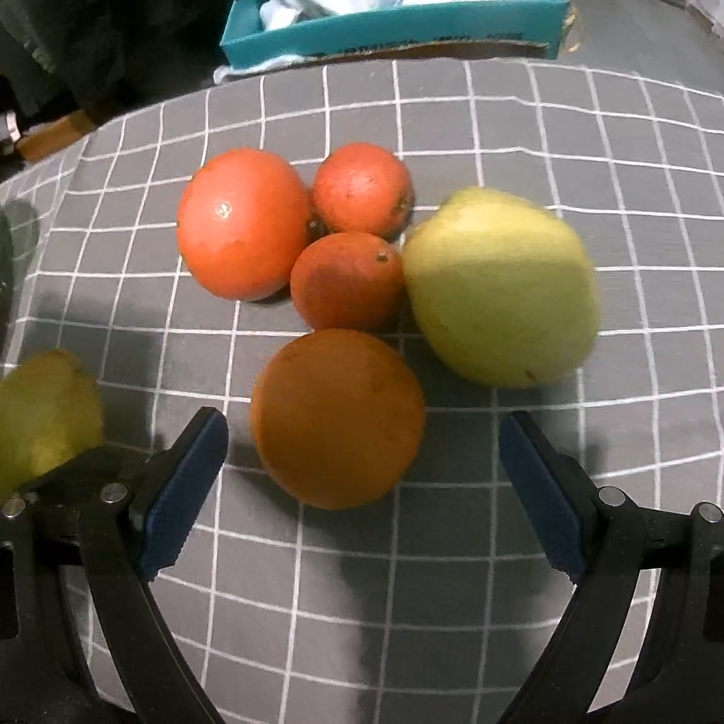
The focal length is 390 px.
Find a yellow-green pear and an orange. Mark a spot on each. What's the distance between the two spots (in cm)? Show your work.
Yellow-green pear: pixel (502, 289), depth ≈ 11.4 cm
Orange: pixel (338, 406), depth ≈ 11.0 cm
Gap across the image ≈ 6.0 cm
Depth gap = 11.4 - 11.0 = 0.4 cm
Distance = √(gap across the image² + depth gap²) = √(6.0² + 0.4²) = 6.0 cm
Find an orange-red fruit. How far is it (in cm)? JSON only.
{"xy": [243, 221], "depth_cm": 13.8}
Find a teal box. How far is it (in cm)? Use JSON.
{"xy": [534, 22], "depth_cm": 27.2}
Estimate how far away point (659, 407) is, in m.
0.137
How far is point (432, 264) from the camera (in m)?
0.125
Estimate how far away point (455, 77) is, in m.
0.185
